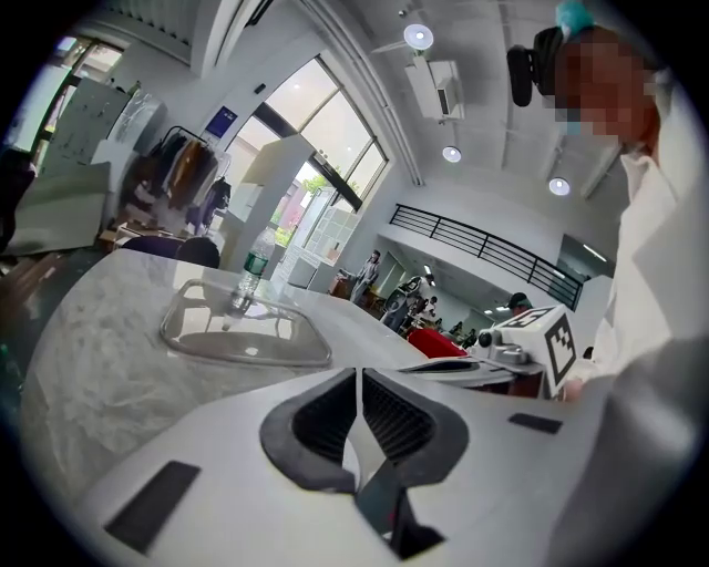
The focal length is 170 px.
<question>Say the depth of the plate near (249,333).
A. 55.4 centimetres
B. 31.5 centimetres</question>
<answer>B</answer>
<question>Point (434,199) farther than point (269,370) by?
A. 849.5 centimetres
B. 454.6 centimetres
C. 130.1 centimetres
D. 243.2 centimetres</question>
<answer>B</answer>
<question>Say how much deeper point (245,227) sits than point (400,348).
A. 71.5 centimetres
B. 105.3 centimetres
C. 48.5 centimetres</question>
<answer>A</answer>
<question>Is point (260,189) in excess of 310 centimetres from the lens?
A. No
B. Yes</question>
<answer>A</answer>
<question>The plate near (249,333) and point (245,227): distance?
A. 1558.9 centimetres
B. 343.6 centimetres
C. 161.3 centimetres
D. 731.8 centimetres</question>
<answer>C</answer>
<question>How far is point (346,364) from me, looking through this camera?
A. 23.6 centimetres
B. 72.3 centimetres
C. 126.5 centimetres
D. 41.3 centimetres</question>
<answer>D</answer>
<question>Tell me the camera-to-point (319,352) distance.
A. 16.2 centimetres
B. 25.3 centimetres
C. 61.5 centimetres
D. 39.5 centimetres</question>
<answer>D</answer>
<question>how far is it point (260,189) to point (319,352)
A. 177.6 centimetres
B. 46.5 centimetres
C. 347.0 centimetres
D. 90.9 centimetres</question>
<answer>A</answer>
